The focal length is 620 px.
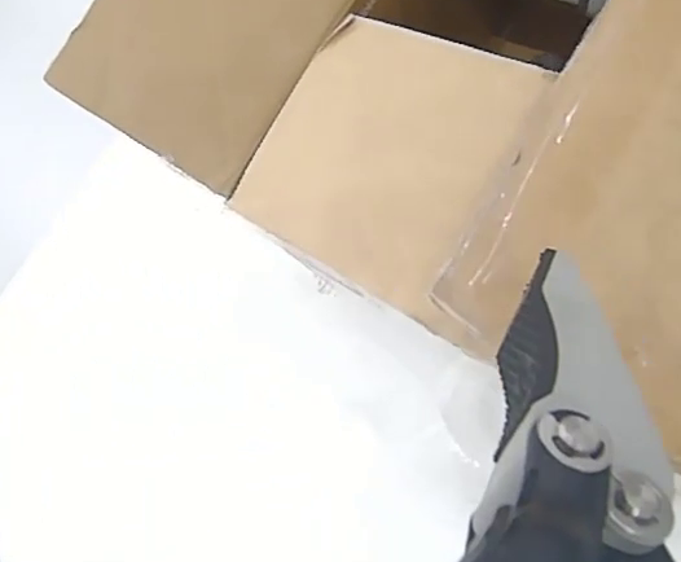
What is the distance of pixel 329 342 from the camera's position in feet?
1.497

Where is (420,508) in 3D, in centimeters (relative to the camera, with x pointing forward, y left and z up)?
(40.8, -4.8, -14.0)

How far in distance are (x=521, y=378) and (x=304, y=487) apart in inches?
13.61

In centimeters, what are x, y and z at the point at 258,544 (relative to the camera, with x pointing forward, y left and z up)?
(43.1, 5.6, -17.9)

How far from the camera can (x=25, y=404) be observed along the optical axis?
0.527m

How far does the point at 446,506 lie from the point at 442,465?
0.024 metres

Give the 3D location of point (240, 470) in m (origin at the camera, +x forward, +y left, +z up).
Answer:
(0.450, 0.072, -0.136)

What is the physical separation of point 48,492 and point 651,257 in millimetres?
472

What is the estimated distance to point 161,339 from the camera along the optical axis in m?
0.501

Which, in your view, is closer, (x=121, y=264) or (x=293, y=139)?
(x=293, y=139)

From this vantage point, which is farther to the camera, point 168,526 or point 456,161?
point 168,526

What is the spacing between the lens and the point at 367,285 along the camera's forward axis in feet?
0.924

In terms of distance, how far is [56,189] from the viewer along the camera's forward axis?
1490 mm

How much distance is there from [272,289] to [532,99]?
25.8 cm

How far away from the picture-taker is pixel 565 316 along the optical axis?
114 millimetres

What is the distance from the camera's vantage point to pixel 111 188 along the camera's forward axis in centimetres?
56.7

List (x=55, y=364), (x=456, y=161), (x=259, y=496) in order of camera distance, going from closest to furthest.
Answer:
(x=456, y=161)
(x=259, y=496)
(x=55, y=364)

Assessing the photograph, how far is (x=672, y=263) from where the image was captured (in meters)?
0.238

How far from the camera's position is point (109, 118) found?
12.45 inches

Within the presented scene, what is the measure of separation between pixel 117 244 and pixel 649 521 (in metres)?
0.520

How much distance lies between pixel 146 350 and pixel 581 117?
377 mm

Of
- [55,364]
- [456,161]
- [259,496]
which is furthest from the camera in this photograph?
[55,364]
